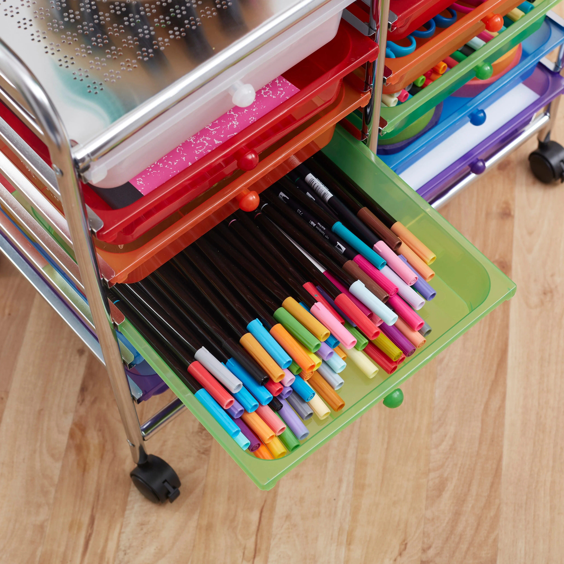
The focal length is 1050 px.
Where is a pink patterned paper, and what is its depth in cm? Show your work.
Location: (214, 135)
Endpoints: (137, 188), (291, 84)
Span in the image = √((291 − 137)² + (188 − 84)²) = 186 px
Physical span ≈ 13.7 cm
Depth = focal length × physical span / span in the image = 1050 × 13.7 / 186 = 77.3 cm
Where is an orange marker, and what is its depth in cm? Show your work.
Location: (291, 348)
Endpoints: (274, 326), (310, 372)
Span in the image = √((310 − 274)² + (372 − 326)²) = 58 px
Physical span ≈ 4.6 cm
Depth = focal length × physical span / span in the image = 1050 × 4.6 / 58 = 83.3 cm
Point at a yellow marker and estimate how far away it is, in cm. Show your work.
Location: (306, 319)
Endpoints: (284, 300), (327, 338)
Span in the image = √((327 − 284)² + (338 − 300)²) = 57 px
Physical span ≈ 4.6 cm
Depth = focal length × physical span / span in the image = 1050 × 4.6 / 57 = 84.7 cm
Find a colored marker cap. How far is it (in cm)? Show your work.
Location: (217, 412)
Endpoints: (198, 390), (236, 435)
Span in the image = √((236 − 198)² + (435 − 390)²) = 59 px
Physical span ≈ 4.6 cm
Depth = focal length × physical span / span in the image = 1050 × 4.6 / 59 = 81.9 cm
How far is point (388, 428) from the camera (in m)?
1.123
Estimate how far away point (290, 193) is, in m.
0.904
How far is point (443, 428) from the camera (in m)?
1.123
